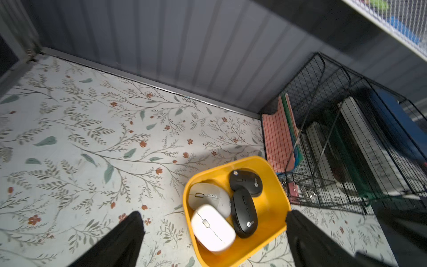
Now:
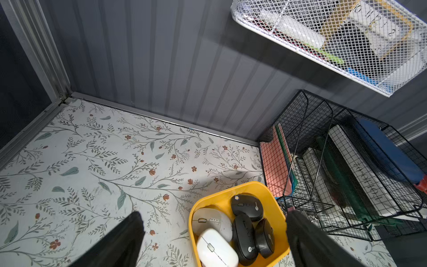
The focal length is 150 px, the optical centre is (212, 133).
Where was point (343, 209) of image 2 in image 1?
[345, 186]
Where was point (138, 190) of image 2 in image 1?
[128, 163]
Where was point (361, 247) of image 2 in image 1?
[355, 220]
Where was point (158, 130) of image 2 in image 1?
[149, 97]
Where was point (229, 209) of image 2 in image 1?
[227, 184]
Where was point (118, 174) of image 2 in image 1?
[104, 146]
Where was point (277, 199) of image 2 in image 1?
[278, 174]
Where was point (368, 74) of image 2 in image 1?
[413, 27]
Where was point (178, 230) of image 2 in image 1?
[172, 205]
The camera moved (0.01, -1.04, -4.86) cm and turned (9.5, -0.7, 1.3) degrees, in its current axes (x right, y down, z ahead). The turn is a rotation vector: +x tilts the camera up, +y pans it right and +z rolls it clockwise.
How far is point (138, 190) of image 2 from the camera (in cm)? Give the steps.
Same point in image 1: (128, 163)
Lens distortion: small
Without the rotation = (128, 163) rotated by (-9.5, 0.7, -1.3) degrees = (127, 192)
Shift in x = 127 - 138 = -11 px
Pixels from centre = 127 - 212 = -85 px
Depth = (focal length * move right - pixels from centre * move ahead) / shift = (150 * 0.01 - (-85) * (-4.86)) / (-11) = (1.5 - 413.1) / (-11) = -411.6 / (-11) = 37.4 cm
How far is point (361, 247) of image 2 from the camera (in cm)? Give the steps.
Same point in image 1: (355, 220)
Lens distortion: small, but non-square pixels can throw off triangulation
Depth ≈ 48.3 cm
